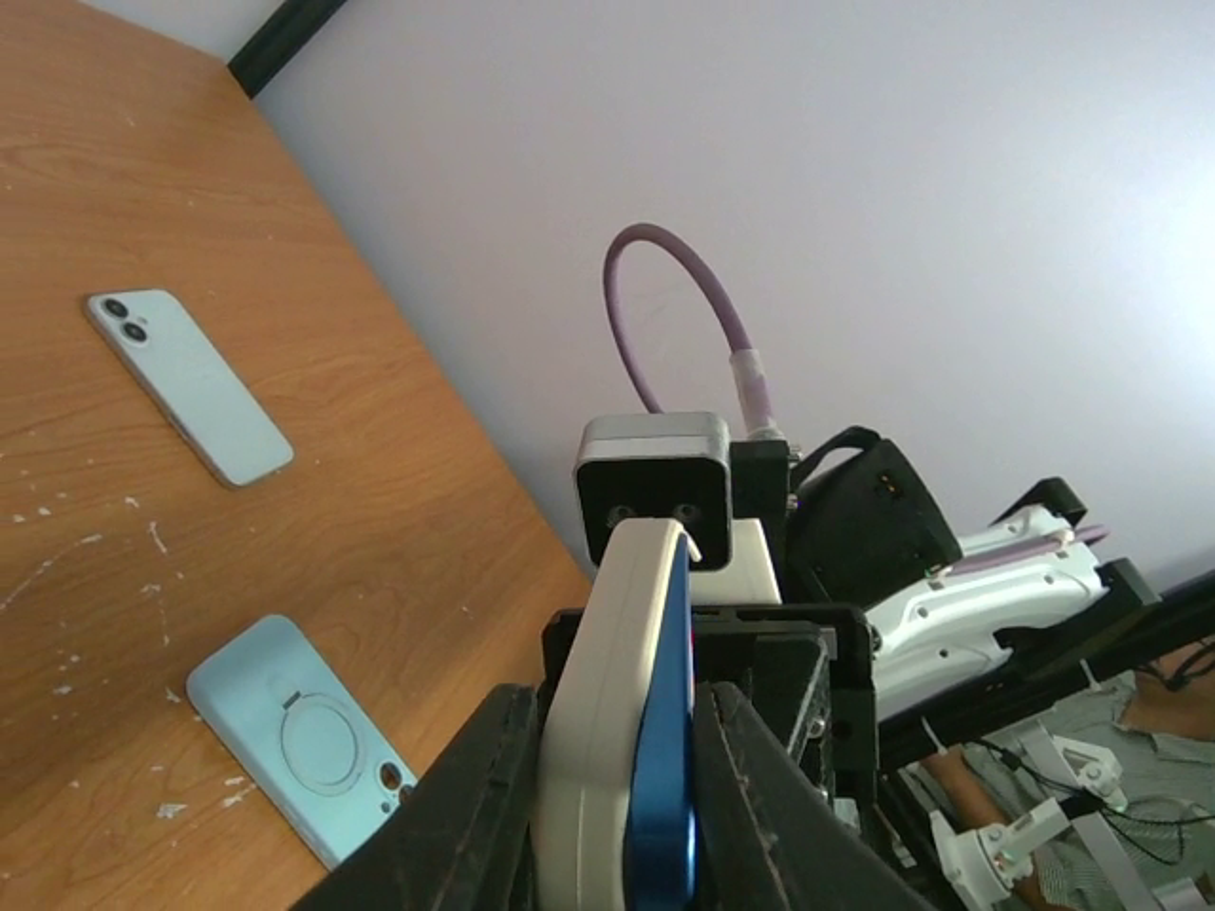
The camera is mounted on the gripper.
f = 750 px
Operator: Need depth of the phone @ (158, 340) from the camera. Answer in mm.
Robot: Around 475 mm
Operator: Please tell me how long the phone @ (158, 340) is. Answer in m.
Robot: Around 0.146 m
